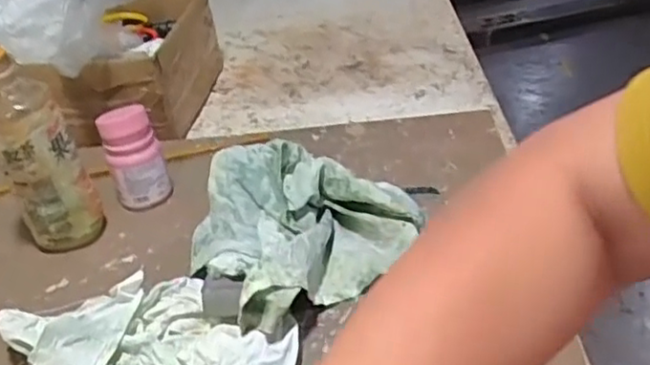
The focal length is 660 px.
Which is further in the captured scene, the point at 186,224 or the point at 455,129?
the point at 455,129

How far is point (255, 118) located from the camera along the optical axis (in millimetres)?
909

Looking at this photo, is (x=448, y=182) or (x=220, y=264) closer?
(x=220, y=264)

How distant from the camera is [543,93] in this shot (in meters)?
2.75

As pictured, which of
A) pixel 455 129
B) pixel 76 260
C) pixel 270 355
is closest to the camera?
pixel 270 355

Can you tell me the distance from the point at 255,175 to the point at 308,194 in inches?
2.49

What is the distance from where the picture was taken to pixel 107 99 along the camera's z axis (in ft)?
2.70

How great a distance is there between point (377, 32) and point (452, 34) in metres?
0.13

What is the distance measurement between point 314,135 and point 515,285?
21.55 inches

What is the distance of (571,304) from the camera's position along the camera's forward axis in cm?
27.2

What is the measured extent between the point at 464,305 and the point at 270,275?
0.26 meters

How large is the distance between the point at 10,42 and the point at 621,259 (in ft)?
2.51

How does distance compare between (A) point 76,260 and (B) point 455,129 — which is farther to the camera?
(B) point 455,129

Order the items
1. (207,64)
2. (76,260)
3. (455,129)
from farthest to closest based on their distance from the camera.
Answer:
(207,64) > (455,129) > (76,260)

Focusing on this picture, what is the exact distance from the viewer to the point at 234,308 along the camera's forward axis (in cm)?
52.1

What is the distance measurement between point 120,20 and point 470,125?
585 mm

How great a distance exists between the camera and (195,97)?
978 millimetres

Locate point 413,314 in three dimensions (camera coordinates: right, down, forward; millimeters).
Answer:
(36, 54, 270)

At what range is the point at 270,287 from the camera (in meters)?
0.50

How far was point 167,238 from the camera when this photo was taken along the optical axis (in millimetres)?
681

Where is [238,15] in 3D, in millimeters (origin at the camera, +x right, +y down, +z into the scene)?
(-161, -310, 1228)

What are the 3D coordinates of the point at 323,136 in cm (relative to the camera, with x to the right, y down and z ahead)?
(-0.2, -5.6, 80.4)

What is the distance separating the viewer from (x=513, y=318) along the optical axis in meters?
0.27
